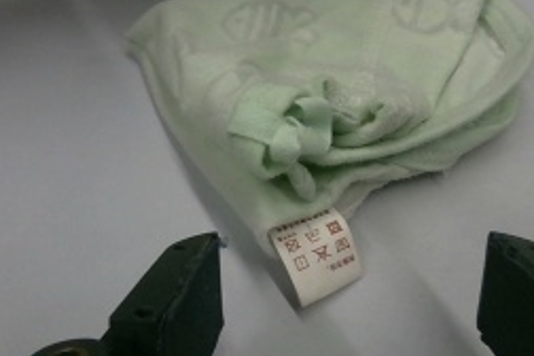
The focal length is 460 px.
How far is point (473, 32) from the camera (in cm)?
17.0
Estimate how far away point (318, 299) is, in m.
0.121
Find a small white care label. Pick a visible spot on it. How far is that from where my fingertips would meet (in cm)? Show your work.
Where the fingertips would meet: pixel (347, 259), depth ≈ 11.2 cm
Small white care label: pixel (312, 240), depth ≈ 12.3 cm
Ahead = object depth − fingertip depth = 12.3 − 11.2 = 1.1 cm
Right of the fingertips ≈ -0.8 cm
Down from the fingertips ≈ -0.4 cm
Total distance = √(ahead² + right² + down²) = √(1.1² + (-0.8)² + (-0.4)²) = 1.4 cm
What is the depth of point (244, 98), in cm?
11.3
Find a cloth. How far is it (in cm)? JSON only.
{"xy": [331, 83], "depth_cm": 12.5}
